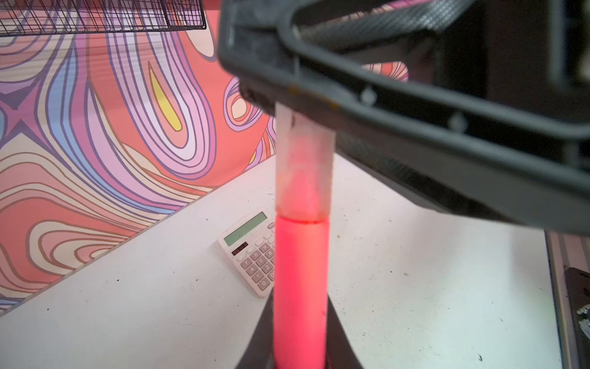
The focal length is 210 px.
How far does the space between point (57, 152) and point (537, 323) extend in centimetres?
83.2

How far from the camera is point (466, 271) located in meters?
0.359

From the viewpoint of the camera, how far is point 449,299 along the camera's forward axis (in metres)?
0.326

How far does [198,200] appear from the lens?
1.999 ft

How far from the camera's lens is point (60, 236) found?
1.376 ft

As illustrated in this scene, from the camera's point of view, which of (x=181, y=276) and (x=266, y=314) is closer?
(x=266, y=314)

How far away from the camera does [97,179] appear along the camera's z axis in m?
0.441

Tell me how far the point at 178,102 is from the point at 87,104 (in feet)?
0.548

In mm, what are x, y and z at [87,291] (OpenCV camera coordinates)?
(-391, 191, 384)

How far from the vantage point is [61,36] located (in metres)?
0.357

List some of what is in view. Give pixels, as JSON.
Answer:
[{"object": "pale pink pen cap", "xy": [303, 166]}, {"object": "hot pink pen", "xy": [300, 287]}]

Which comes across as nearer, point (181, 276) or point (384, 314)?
point (384, 314)

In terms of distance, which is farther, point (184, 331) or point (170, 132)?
point (170, 132)

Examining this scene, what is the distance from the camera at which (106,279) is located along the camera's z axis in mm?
402

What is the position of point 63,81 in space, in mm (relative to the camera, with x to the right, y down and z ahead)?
(-422, -168, 372)

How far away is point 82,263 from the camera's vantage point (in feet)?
1.492

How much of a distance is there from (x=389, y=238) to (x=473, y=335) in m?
0.176

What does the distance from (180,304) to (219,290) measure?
6.5cm
